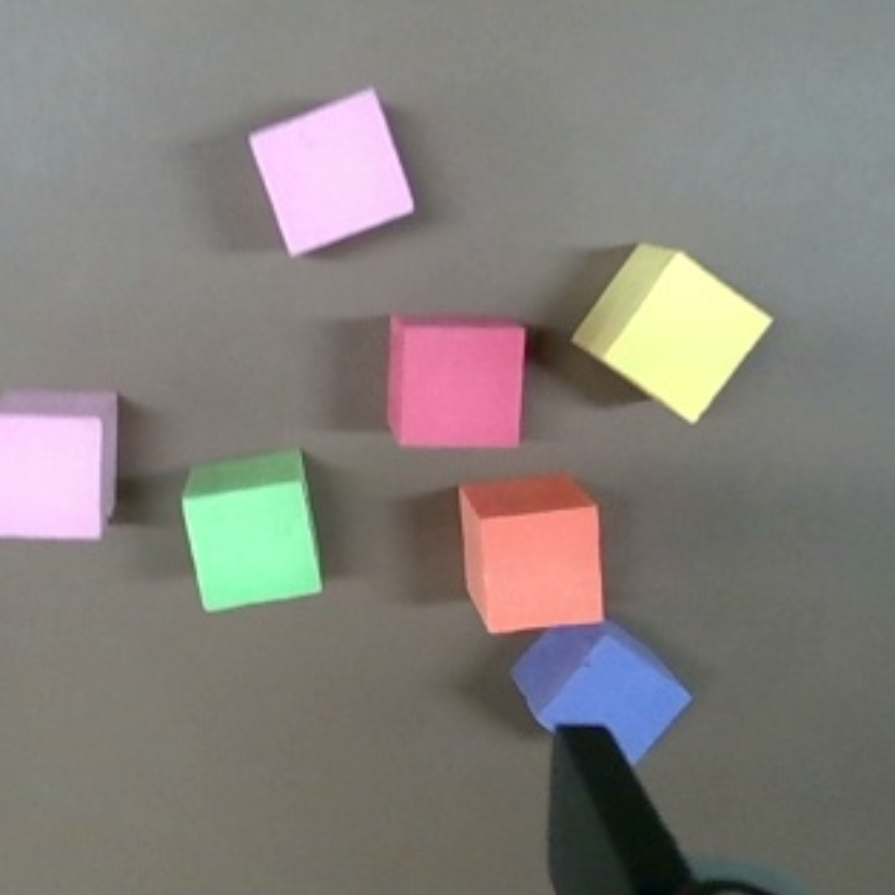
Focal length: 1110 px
[request] I need the width of the pink-red block at [454, 366]. Use mm. No need to be exact. Reply in plain English.
[reply] The physical width of the pink-red block at [454, 366] comes out to 66 millimeters.
[request] Looking at the picture, what's the actual width of the yellow cube at [671, 323] in mm? No need to be exact. Reply in plain English.
[reply] The yellow cube at [671, 323] is roughly 75 millimeters across.
[request] Does the red block at [531, 528] fit in 200 millimeters of space side to side? (yes/no)
[reply] Yes
[request] Quick one: is the pink block at [329, 163] under 30 millimeters wide? (yes/no)
[reply] No
[request] Distance, the red block at [531, 528] to the pink block at [329, 163] in mm? No need to be exact. Reply in plain English.
[reply] The distance separating the red block at [531, 528] and the pink block at [329, 163] is roughly 208 millimeters.
